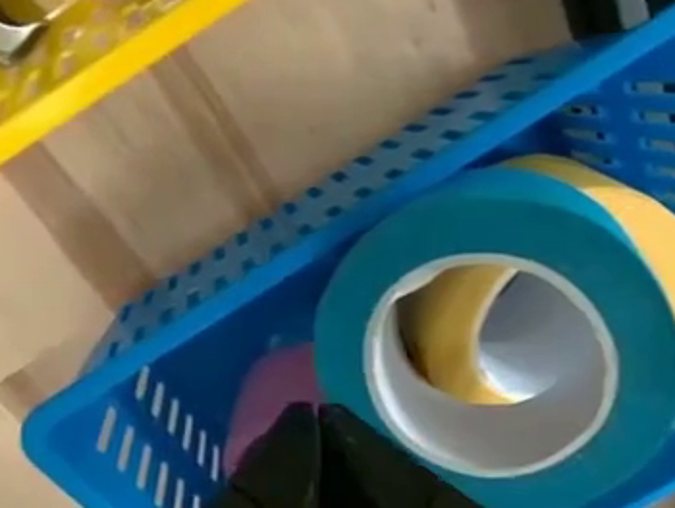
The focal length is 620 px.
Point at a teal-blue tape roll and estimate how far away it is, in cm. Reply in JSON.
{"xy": [542, 452], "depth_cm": 12.4}
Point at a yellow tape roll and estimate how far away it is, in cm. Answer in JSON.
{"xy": [448, 310], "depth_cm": 13.1}
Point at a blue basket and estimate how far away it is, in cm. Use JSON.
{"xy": [641, 103], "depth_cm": 13.1}
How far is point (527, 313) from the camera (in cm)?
13.2
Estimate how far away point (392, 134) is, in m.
0.162
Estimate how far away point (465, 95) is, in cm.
14.7
